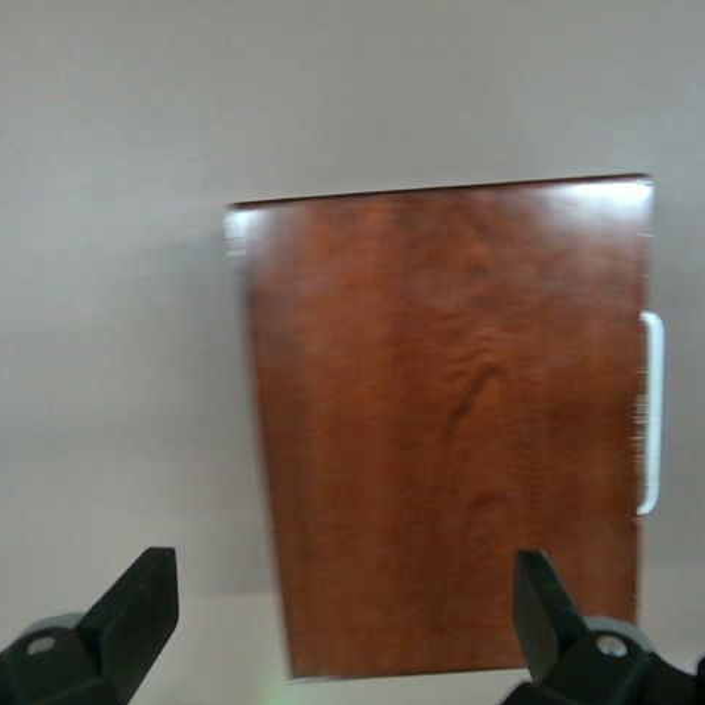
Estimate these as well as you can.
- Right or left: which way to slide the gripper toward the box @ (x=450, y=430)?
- right
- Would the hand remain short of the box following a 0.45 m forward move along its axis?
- no
